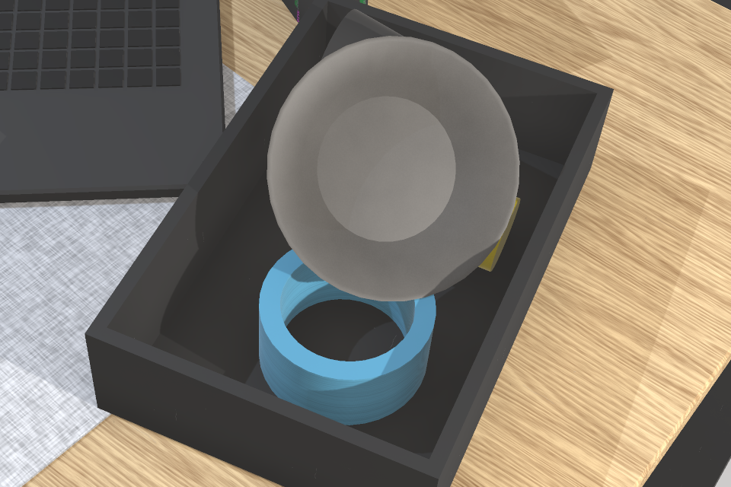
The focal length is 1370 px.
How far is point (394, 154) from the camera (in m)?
0.784
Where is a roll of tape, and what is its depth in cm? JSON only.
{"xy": [331, 379], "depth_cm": 74.1}
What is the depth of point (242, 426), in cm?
72.4
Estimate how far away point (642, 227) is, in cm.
88.8
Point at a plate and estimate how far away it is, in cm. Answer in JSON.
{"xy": [393, 168], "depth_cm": 78.4}
